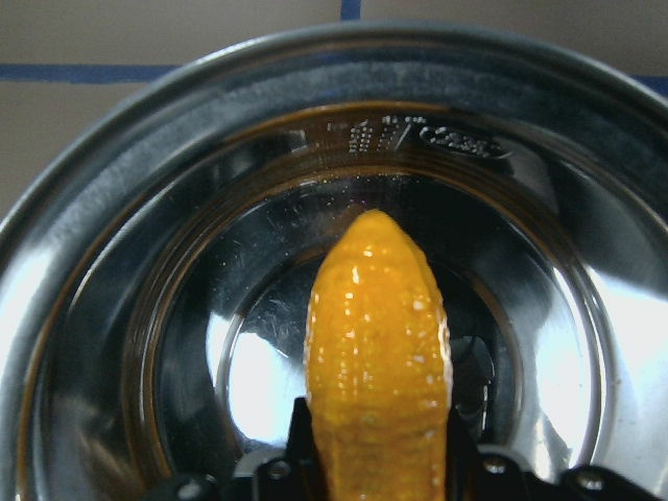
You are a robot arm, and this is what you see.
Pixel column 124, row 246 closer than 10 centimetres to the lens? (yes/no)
No.
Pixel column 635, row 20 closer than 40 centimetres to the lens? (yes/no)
Yes.
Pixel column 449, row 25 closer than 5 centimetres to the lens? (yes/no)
No.
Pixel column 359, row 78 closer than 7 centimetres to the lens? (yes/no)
No.
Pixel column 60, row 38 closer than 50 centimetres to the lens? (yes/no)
Yes.
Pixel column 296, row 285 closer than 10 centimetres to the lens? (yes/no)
No.
